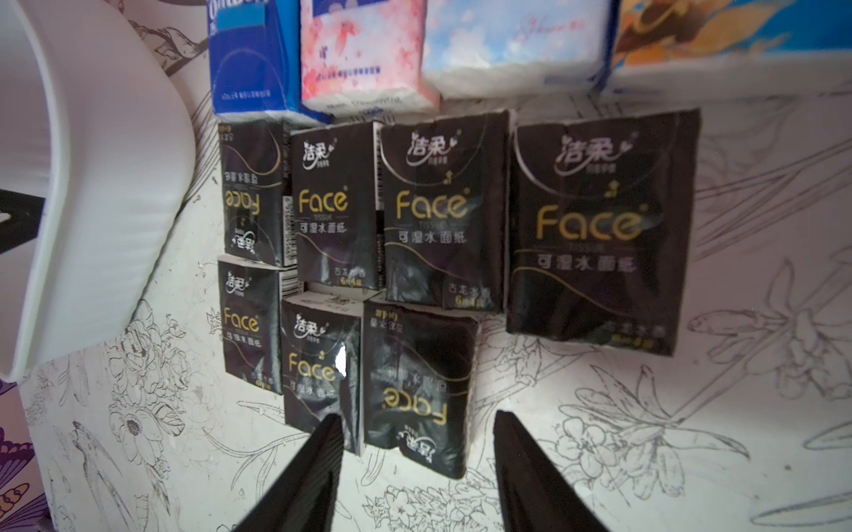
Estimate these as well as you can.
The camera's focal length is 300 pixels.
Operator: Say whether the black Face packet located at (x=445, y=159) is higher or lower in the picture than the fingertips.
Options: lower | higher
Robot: higher
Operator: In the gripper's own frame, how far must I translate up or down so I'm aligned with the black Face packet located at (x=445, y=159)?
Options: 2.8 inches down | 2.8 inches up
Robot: 2.8 inches up
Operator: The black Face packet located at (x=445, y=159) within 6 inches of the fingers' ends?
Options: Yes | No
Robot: Yes
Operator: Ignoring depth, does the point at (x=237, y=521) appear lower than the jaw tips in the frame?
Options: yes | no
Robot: yes
